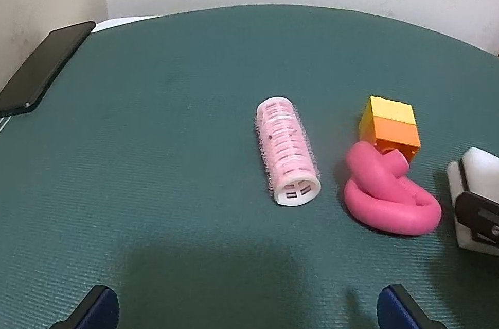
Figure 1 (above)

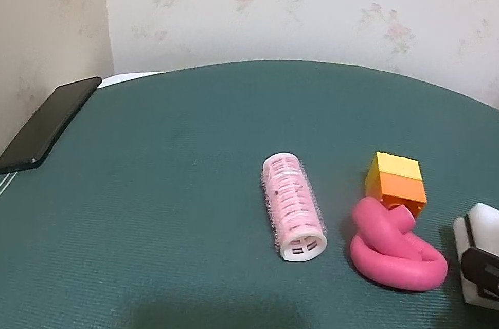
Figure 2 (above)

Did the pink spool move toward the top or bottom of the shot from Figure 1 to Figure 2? bottom
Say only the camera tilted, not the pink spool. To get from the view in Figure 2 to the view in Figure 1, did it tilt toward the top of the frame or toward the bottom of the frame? toward the bottom of the frame
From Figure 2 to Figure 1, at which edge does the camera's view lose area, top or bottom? top
